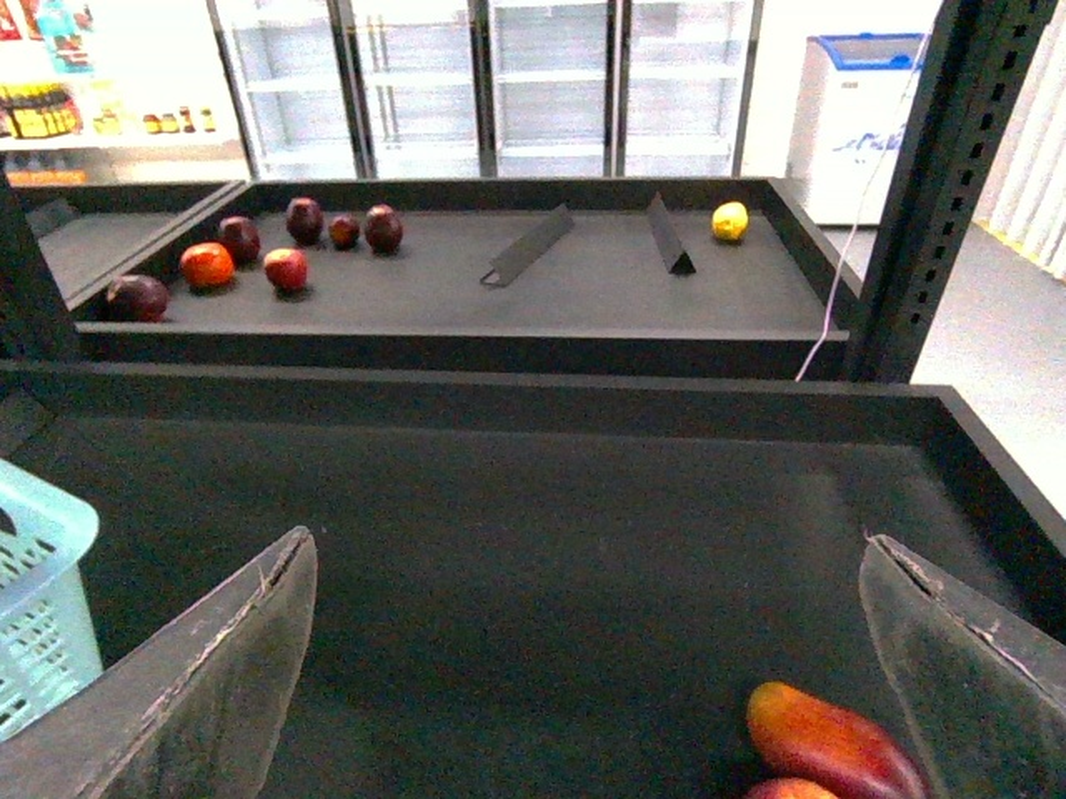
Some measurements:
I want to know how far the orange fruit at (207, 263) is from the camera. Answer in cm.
116.4 cm
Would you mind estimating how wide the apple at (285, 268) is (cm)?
7.3 cm
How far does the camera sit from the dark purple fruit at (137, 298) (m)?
1.025 m
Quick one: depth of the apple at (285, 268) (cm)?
113.9 cm
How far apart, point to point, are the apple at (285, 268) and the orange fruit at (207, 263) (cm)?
15.1 cm
